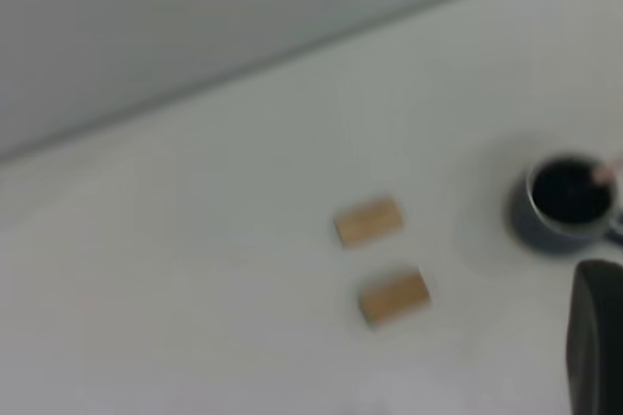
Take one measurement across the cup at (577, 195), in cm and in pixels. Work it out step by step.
True size ≈ 8.6 cm
Edges: (575, 154), (581, 248)
Size in the image = sqrt((581 - 575)^2 + (248 - 154)^2) = 94 px
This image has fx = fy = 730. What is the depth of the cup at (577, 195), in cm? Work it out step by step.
Distance from the camera = focal length * true size / size in the image = 730 * 8.6 / 94 = 66.8 cm
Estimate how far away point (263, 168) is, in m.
0.732
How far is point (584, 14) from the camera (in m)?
0.792
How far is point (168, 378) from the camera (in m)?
0.658
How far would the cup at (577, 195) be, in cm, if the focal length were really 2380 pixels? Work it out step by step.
Distance from the camera = focal length * true size / size in the image = 2380 * 8.6 / 94 = 217.7 cm
